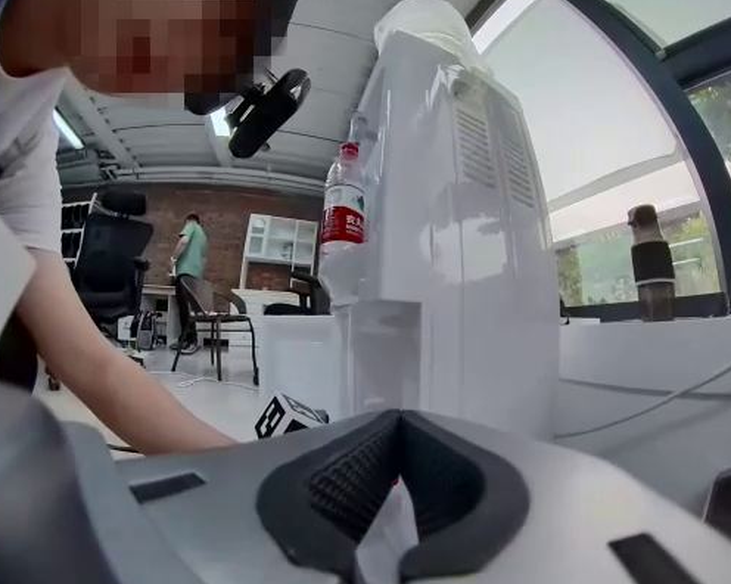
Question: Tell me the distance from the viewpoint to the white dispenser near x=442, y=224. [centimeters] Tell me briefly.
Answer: In camera coordinates, the white dispenser near x=442, y=224 has a depth of 20.0 cm.

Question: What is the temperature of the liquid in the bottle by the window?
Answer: Can't tell from a photo

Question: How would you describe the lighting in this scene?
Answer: Bright, with daylight and ceiling lights

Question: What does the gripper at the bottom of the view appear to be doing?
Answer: It seems to be holding a small white item between its dark textured jaws.

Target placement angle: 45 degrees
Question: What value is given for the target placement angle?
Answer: The target placement angle is 45 degrees.

